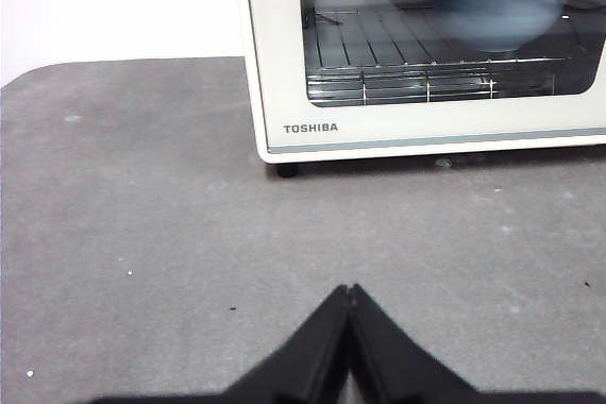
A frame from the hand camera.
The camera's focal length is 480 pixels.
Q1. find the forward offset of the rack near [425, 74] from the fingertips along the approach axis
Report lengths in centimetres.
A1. 25.6 cm

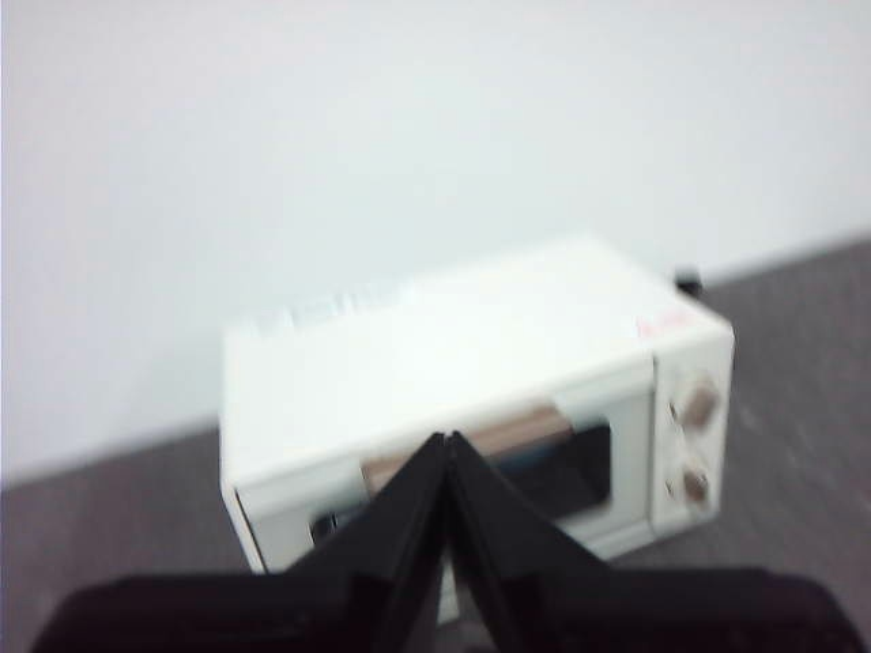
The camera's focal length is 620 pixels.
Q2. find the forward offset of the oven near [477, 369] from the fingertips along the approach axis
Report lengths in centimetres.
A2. 29.4 cm

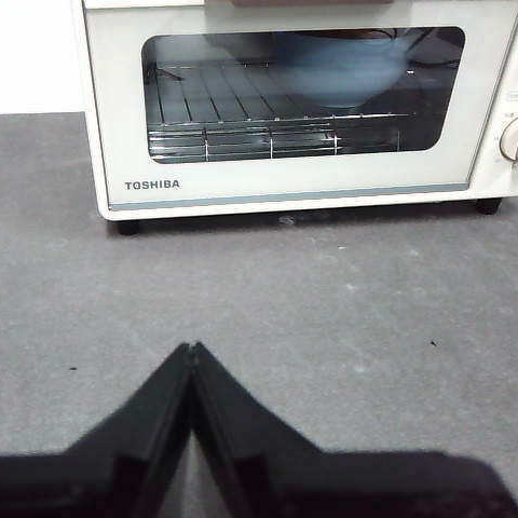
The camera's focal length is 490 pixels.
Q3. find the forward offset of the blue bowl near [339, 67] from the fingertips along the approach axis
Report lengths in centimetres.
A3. 24.8 cm

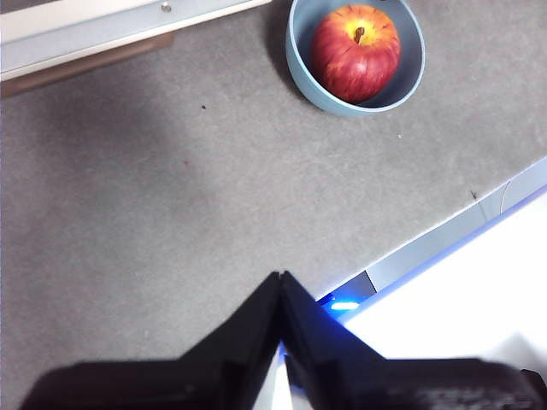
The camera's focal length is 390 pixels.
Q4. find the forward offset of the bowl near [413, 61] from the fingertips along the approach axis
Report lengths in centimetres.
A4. 23.8 cm

